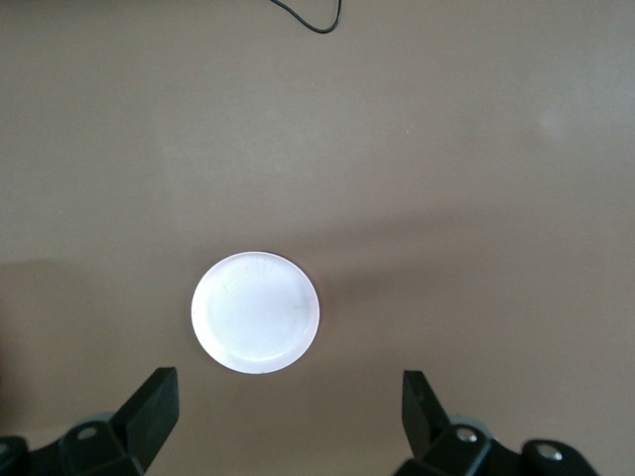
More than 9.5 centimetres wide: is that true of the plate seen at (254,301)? Yep.
